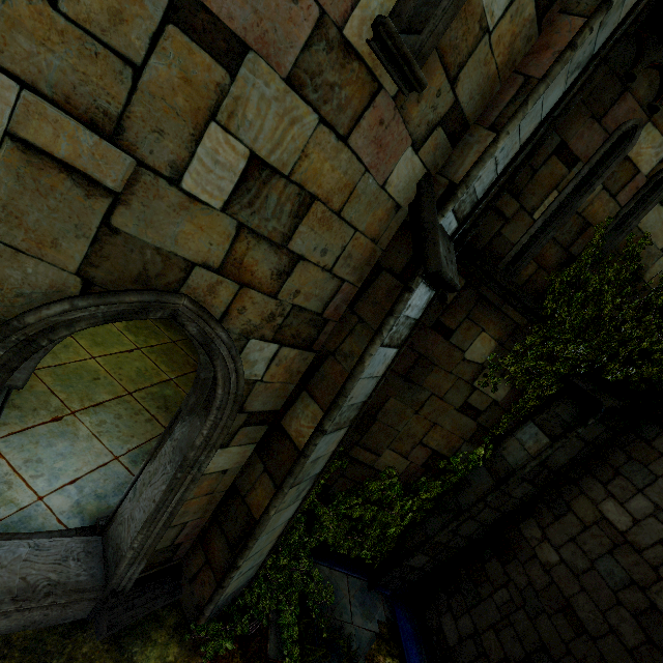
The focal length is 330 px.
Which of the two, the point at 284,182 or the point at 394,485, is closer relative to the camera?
the point at 284,182

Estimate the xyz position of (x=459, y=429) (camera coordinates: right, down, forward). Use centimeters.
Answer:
(231, 177, 598)

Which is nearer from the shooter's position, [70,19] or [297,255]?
[70,19]

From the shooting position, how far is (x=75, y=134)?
1845 millimetres

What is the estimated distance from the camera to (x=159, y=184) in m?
2.07

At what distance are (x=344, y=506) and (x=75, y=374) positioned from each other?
18.4 ft

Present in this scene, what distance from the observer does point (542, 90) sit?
2814 millimetres

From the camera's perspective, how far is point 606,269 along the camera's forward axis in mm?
4984

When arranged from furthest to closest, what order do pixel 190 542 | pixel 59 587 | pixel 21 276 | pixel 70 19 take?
pixel 190 542, pixel 59 587, pixel 21 276, pixel 70 19

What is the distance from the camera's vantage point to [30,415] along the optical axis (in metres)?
5.20

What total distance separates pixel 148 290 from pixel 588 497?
21.6 feet

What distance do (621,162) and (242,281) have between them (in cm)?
555

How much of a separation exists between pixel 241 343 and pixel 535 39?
366 centimetres

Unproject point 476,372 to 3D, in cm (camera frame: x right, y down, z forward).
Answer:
(246, 70, 564)

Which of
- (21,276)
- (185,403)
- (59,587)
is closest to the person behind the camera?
(21,276)

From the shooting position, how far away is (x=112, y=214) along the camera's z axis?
2057mm

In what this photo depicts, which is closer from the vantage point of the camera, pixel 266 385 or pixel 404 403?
pixel 266 385

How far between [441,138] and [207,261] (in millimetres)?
2311

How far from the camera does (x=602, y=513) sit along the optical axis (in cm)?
488

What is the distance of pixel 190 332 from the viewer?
8.59ft

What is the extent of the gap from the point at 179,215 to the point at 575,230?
5.50 metres

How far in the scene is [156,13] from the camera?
5.68 ft

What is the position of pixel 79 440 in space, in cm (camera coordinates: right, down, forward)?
(-407, 176, 534)
